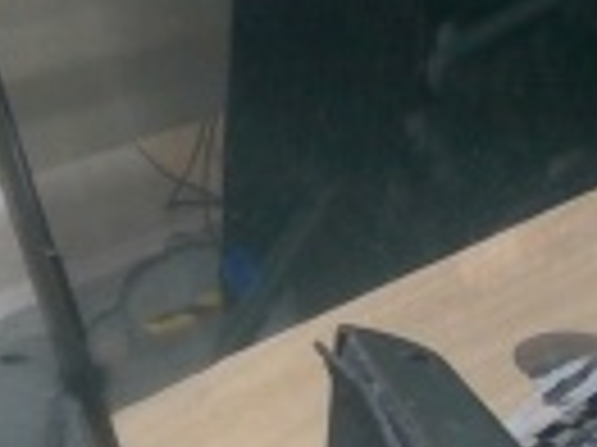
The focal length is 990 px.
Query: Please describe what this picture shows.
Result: The picture shows a blurry view of a light wooden surface with a dark gripper part at the bottom, a large dark panel behind it, and cables and a yellow item in the background at the left.
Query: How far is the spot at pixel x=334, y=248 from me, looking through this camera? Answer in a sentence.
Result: In this image, the depth of the spot at pixel x=334, y=248 is roughly 0.142 m.
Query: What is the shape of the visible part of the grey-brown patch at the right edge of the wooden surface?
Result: Rounded, with a curved edge.
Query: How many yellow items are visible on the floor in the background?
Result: There appears to be one yellow item.
